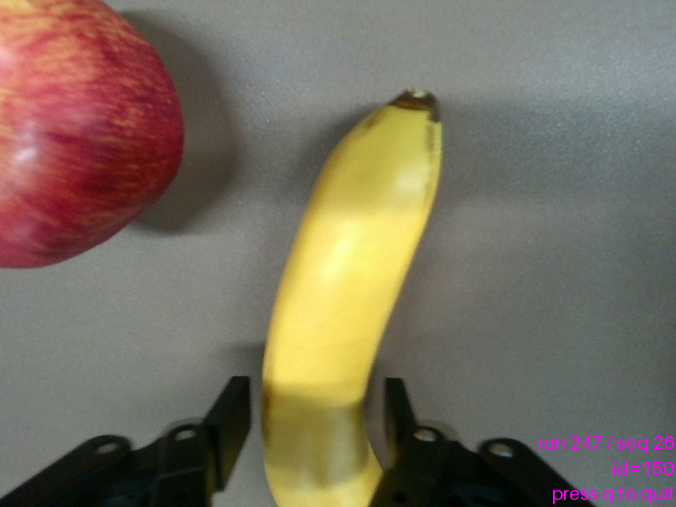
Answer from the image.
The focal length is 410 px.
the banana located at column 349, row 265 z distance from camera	11.6 centimeters
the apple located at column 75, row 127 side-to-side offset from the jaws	4.7 centimeters to the left
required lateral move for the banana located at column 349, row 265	Right
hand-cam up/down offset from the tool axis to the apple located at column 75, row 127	9.7 centimeters up
